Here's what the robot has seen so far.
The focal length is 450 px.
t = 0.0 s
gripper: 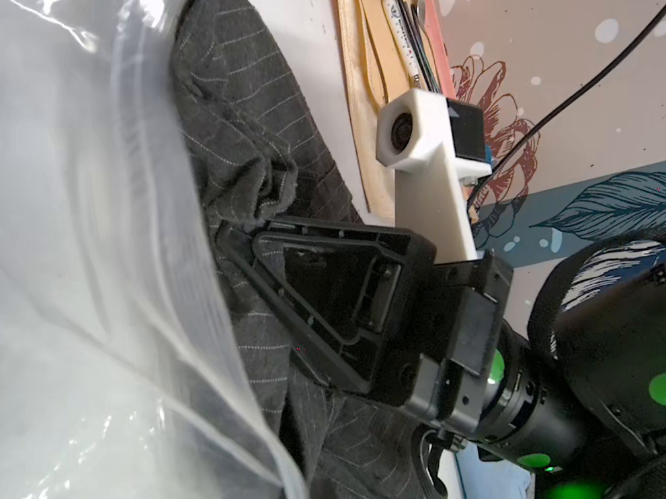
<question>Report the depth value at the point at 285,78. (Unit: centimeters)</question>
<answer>25.0</answer>
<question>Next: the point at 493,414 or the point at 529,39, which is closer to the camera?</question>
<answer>point at 493,414</answer>
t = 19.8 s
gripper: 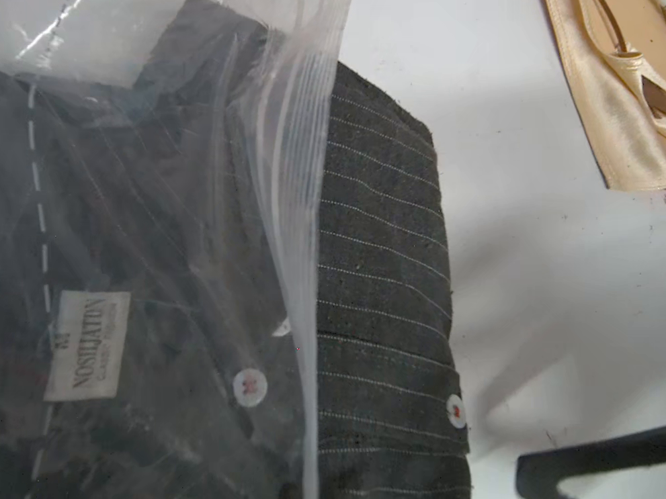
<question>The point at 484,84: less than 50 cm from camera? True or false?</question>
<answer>True</answer>
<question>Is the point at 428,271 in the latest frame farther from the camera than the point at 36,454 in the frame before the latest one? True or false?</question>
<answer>True</answer>
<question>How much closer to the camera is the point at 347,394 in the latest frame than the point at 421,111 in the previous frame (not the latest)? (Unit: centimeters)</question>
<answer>6.1</answer>
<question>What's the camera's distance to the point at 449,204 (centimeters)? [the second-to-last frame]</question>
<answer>20.7</answer>
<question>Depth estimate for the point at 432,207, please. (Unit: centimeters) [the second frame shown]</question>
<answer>20.3</answer>
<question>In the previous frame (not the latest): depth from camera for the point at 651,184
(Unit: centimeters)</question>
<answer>54.7</answer>
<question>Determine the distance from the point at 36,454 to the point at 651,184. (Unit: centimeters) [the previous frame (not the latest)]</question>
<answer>62.9</answer>
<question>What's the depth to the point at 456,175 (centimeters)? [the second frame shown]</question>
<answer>25.8</answer>
